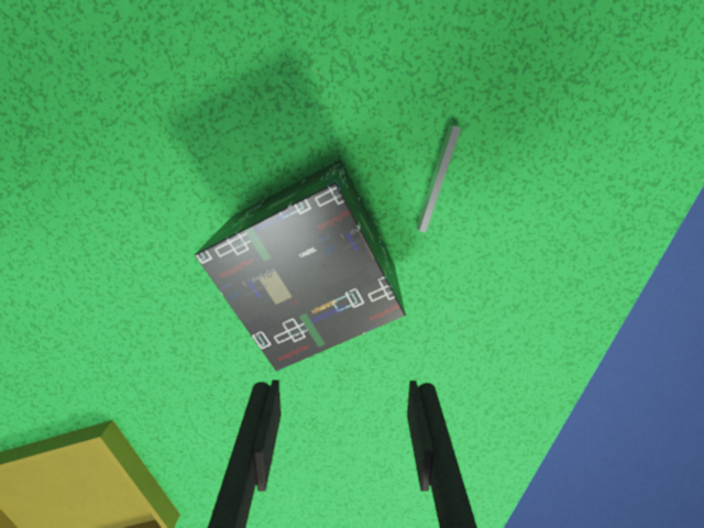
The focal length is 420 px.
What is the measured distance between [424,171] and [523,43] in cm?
8.1

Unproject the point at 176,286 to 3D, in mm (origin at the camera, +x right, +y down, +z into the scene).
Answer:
(-114, 15, 273)

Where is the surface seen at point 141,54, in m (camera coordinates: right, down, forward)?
(-0.111, -0.110, 0.221)

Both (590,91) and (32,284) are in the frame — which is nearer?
(590,91)

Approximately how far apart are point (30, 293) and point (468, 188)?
28.7 cm

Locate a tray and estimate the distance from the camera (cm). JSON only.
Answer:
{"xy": [81, 484], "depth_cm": 33.8}

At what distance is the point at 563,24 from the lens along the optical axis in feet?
0.702

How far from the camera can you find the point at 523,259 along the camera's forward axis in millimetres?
263

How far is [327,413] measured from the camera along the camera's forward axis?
1.023ft

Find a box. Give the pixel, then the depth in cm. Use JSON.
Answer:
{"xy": [305, 268], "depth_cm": 19.6}

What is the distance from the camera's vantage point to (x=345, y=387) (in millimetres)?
303

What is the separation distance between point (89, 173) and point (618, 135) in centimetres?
30.2

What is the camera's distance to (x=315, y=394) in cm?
30.5

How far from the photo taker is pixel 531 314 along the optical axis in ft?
0.913

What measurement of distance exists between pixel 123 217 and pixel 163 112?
0.226 feet

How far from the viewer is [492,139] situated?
0.774 ft

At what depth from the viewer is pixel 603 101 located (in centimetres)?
22.8

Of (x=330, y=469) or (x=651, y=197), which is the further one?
(x=330, y=469)

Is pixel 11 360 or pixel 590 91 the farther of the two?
pixel 11 360
